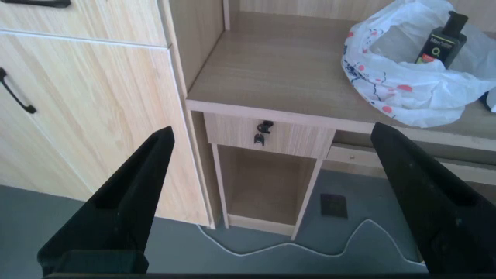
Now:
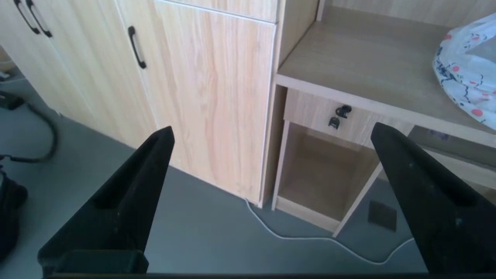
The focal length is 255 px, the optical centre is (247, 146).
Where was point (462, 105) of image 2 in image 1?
[373, 103]
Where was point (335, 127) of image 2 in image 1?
[262, 143]
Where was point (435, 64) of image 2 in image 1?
[344, 64]
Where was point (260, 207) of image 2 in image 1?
[213, 228]
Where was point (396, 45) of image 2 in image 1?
[307, 46]
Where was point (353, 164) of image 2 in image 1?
[297, 163]
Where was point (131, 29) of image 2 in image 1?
[0, 71]
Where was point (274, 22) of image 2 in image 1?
[166, 46]
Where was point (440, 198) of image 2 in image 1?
on the gripper
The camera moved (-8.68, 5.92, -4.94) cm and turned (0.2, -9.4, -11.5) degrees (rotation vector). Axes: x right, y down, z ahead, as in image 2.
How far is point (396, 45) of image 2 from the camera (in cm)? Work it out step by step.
In image 1: (307, 46)
Lens distortion: small
With the camera's turn undone = (307, 46) rotated by (-0.2, 9.4, 11.5) degrees = (373, 60)
Disparity in x = 373 - 396 = -23 px
Pixels from centre = 373 - 247 = 126 px
Depth = (focal length * move right - pixels from centre * move ahead) / disparity = (255 * (-8.68) - 126 * (-4.94)) / (-23) = (-2213.4 - (-622.44)) / (-23) = -1590.96 / (-23) = 69.2 cm
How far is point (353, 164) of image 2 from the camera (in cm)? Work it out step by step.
In image 1: (297, 163)
Lens distortion: small
With the camera's turn undone = (297, 163) rotated by (-0.2, 9.4, 11.5) degrees = (337, 179)
Disparity in x = 337 - 353 = -16 px
Pixels from centre = 337 - 247 = 90 px
Depth = (focal length * move right - pixels from centre * move ahead) / disparity = (255 * (-8.68) - 90 * (-4.94)) / (-16) = (-2213.4 - (-444.6)) / (-16) = -1768.8 / (-16) = 110.5 cm
